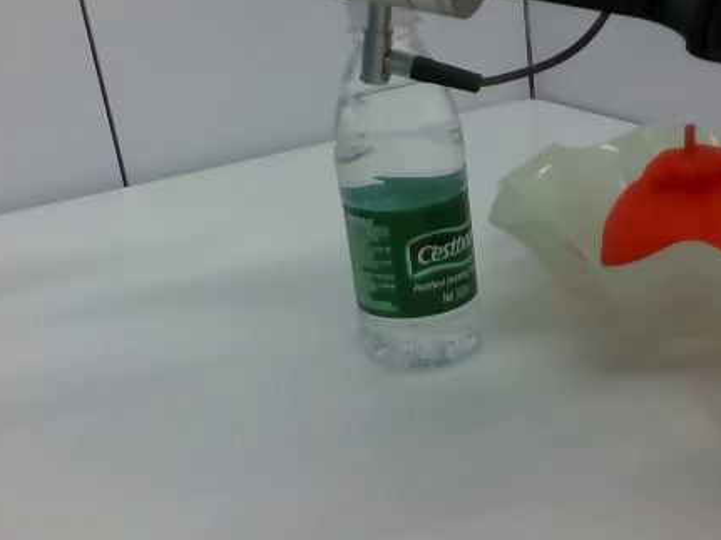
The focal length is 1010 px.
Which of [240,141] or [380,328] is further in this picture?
[240,141]

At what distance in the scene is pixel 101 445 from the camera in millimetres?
453

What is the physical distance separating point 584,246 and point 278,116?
0.428 meters

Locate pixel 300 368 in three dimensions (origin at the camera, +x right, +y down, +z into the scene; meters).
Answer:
(-0.030, 0.049, 0.498)

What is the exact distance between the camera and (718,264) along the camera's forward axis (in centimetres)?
42.6

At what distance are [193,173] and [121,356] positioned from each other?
0.374 meters

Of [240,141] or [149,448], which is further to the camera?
[240,141]

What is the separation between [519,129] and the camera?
2.888ft

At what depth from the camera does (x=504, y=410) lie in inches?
17.12

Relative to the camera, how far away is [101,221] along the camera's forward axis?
2.582ft

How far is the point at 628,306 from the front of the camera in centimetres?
46.5

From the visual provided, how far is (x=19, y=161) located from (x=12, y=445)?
443 mm

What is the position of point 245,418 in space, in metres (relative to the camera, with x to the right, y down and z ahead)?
(-0.052, 0.067, 0.458)

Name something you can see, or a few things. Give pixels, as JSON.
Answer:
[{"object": "fruit plate", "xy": [557, 219]}]

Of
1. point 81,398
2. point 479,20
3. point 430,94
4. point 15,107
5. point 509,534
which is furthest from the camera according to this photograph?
point 479,20

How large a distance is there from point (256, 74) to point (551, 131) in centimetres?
26.2

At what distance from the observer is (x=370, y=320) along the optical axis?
0.482 metres

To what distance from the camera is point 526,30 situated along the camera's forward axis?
3.171ft
